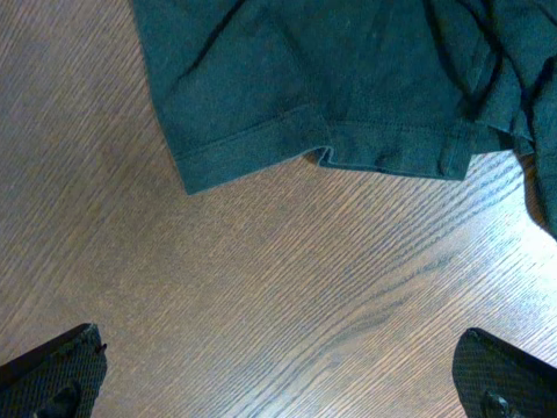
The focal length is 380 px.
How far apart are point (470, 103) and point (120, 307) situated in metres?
0.243

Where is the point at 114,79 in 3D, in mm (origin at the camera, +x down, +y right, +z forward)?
(-75, -95, 217)

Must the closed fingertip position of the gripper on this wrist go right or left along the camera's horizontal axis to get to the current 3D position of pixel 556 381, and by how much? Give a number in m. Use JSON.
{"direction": "right", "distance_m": 0.049}

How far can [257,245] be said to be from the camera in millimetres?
228

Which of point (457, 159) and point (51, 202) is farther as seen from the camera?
point (51, 202)

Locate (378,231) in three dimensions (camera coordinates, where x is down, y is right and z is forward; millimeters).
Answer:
(13, 58, 218)

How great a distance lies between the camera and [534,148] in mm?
189

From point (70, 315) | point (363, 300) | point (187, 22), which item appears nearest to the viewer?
point (187, 22)

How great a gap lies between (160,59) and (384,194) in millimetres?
146

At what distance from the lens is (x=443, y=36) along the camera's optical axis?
18.3cm

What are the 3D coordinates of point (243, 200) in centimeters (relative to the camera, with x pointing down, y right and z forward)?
(-0.5, -2.1, 22.3)

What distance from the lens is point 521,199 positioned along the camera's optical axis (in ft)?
0.671

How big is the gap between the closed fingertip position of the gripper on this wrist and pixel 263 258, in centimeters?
13.5

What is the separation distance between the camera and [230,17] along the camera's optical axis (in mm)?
199

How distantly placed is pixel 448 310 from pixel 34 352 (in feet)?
0.699

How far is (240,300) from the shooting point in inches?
9.35

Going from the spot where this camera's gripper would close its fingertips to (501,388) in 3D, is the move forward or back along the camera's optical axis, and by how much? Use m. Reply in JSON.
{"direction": "back", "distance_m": 0.019}

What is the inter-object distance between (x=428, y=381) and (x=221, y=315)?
0.137 metres

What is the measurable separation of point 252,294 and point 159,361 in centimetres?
8.4

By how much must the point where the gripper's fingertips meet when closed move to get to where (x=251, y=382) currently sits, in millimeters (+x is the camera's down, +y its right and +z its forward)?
(81, -18, 155)

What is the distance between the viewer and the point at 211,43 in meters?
0.203

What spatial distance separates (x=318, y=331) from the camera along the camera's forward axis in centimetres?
23.6

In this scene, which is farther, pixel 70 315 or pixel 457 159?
pixel 70 315

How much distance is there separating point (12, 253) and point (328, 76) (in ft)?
0.771

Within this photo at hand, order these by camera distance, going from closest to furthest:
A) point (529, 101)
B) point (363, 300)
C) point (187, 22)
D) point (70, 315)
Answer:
point (529, 101) < point (187, 22) < point (363, 300) < point (70, 315)

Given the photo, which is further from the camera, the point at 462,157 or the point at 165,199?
the point at 165,199

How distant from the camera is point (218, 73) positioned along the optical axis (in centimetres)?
20.3
